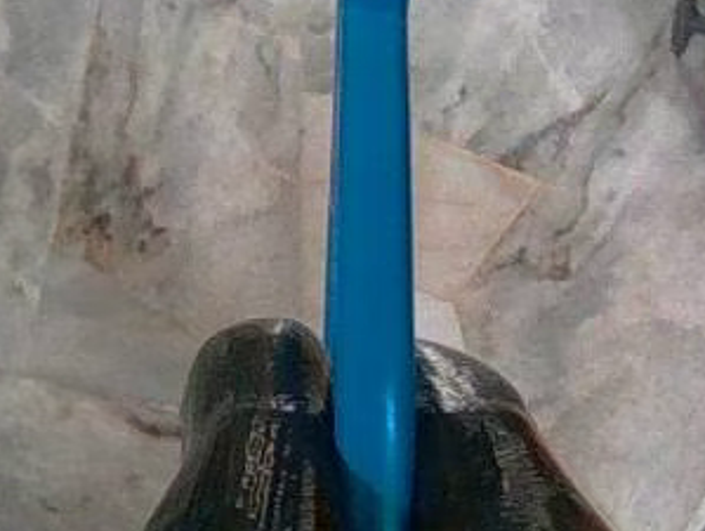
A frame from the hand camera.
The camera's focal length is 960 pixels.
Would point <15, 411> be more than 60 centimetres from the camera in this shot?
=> yes
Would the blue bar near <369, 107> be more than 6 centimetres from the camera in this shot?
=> yes
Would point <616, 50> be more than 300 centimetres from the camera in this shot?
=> no
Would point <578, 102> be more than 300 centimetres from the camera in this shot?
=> no
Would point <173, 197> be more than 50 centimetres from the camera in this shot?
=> yes
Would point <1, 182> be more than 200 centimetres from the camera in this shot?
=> no
